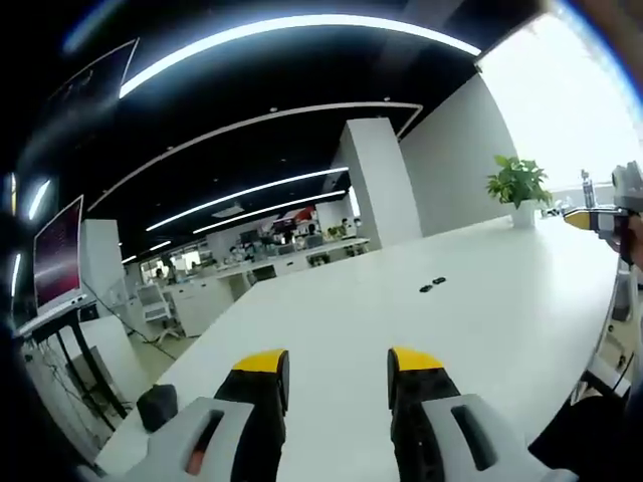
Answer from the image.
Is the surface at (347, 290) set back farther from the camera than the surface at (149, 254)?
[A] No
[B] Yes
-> A
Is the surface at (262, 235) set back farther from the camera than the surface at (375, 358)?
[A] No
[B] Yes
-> B
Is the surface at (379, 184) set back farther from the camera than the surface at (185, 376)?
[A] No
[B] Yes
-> B
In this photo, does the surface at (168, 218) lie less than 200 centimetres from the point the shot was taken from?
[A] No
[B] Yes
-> A
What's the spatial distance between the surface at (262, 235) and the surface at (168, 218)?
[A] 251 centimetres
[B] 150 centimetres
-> A
